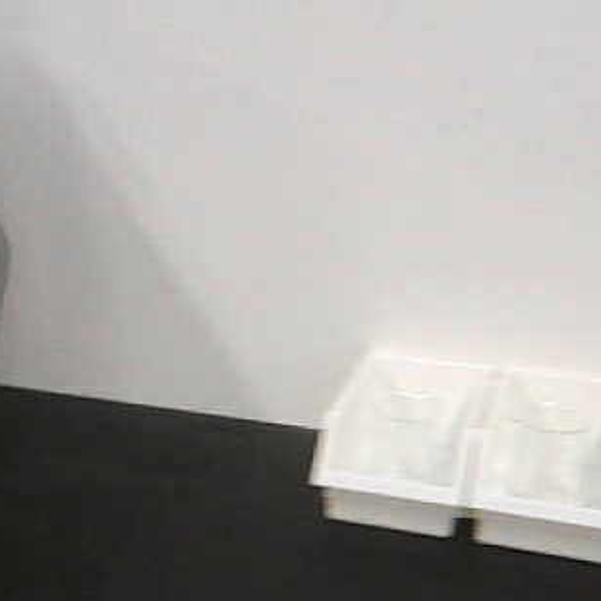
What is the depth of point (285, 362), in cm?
121.0
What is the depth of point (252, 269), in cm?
117.8
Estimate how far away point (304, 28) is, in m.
1.044
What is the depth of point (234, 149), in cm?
112.0
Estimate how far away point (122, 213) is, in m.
1.200
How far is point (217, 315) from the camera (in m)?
1.217
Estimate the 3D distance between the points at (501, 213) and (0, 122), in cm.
64.7
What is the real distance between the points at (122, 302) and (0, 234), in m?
0.199
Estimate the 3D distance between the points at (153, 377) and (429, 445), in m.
0.388
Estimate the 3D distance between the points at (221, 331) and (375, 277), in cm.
22.0
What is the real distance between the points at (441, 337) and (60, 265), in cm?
51.0
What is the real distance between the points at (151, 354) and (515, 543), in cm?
55.7
